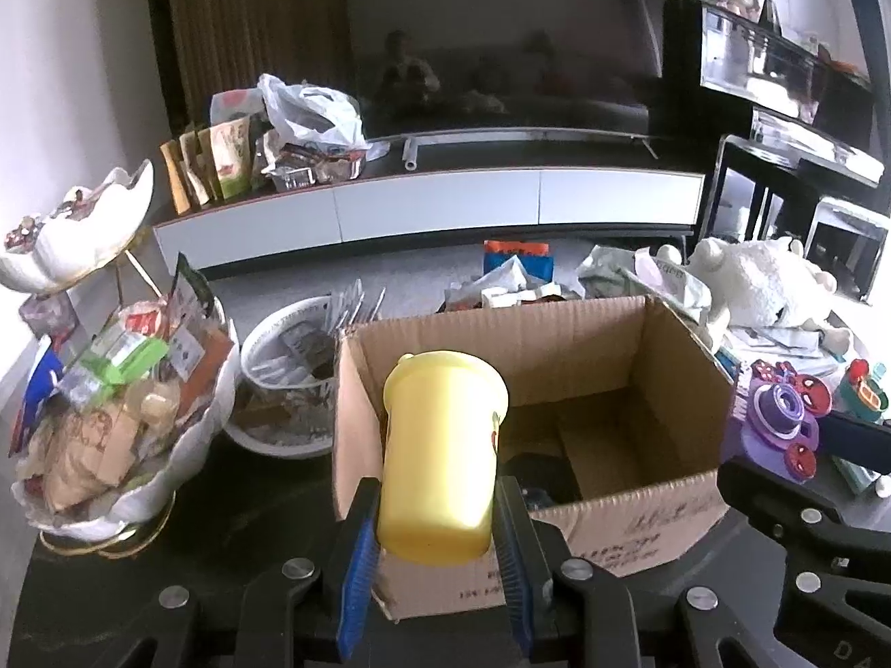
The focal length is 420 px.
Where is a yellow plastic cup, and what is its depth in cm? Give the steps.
Location: (444, 401)
Edges: (385, 455), (495, 460)
Size in the image = sqrt((495 - 385)^2 + (460 - 455)^2) = 110 px
Real size ≈ 3.1 cm
Distance from the camera = focal length * real size / size in the image = 420 * 3.1 / 110 = 11.8 cm
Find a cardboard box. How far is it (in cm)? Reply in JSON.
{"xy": [611, 386], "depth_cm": 30.2}
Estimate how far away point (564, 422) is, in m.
0.359
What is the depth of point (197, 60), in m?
1.041
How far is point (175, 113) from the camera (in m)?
2.480
